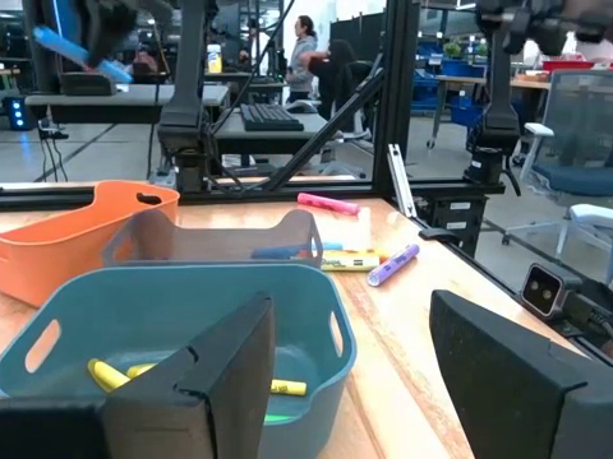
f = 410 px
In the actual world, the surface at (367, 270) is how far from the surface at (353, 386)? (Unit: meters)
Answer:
I'd say 0.204 m.
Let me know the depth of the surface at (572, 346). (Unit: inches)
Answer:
The camera is 14.9 in from the surface at (572, 346).
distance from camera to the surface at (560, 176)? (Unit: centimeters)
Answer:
It's about 217.0 cm away.
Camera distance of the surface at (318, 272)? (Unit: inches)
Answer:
13.2 in.
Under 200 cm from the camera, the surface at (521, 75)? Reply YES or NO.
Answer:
NO
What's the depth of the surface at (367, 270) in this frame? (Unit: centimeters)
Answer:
About 51.4 cm from the camera.
